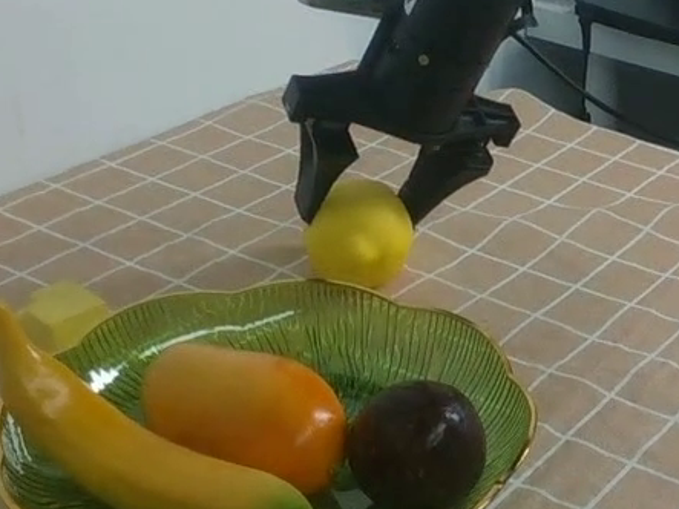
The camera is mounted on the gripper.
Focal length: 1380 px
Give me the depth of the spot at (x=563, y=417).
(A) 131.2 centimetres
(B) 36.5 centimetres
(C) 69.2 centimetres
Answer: C
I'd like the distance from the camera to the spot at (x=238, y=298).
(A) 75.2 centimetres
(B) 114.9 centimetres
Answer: A
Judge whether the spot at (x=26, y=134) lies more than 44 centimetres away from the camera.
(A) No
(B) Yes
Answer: B
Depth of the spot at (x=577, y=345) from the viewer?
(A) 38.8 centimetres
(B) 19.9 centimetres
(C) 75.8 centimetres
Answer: C
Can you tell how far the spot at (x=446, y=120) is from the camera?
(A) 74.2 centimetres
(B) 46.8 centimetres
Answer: A
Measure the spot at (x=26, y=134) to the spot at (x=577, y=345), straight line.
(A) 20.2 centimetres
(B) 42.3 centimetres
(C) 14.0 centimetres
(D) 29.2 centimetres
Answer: B
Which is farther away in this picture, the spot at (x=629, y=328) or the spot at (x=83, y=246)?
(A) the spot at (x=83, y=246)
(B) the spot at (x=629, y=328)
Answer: A
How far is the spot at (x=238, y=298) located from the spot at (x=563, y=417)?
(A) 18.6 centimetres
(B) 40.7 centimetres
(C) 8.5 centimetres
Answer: A
